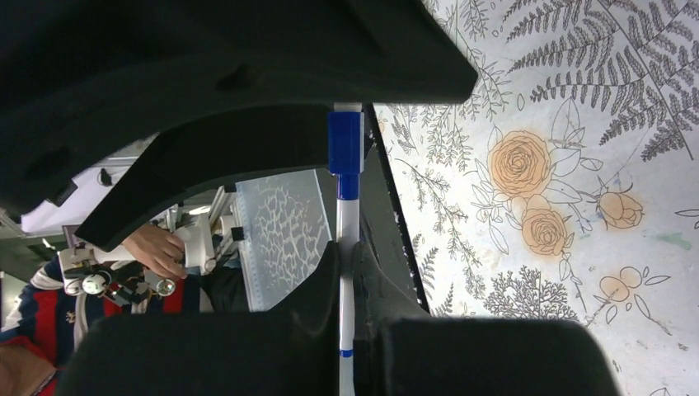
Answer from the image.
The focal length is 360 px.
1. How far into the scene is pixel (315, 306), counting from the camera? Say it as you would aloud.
Three inches
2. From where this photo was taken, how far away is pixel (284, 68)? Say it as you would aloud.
Three inches
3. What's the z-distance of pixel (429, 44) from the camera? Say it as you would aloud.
Four inches
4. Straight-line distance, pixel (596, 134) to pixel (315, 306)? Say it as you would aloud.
Seven inches
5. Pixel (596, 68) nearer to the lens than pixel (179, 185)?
Nope
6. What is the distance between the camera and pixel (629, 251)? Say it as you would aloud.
Seven inches
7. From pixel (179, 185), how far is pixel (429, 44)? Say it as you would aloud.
Four inches
